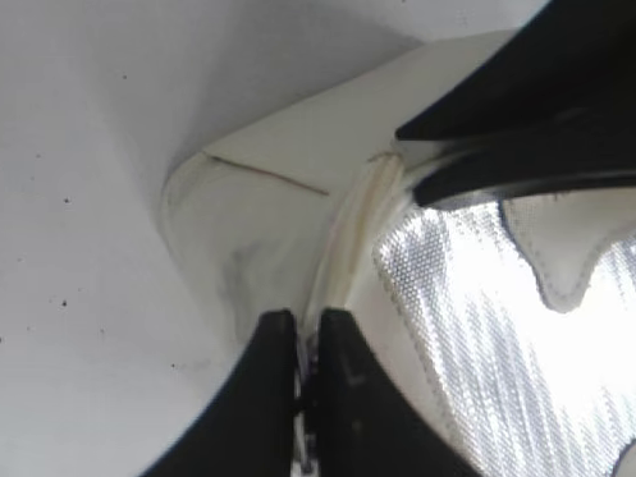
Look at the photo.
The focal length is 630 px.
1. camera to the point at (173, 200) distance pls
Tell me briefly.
Along the camera's viewing axis, the point at (173, 200) is 25.6 cm out.
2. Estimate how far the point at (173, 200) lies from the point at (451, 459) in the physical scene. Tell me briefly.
The point at (451, 459) and the point at (173, 200) are 19.9 cm apart.
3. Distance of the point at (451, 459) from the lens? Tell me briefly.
The point at (451, 459) appears at a camera distance of 7.6 cm.
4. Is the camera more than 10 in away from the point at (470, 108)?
No.
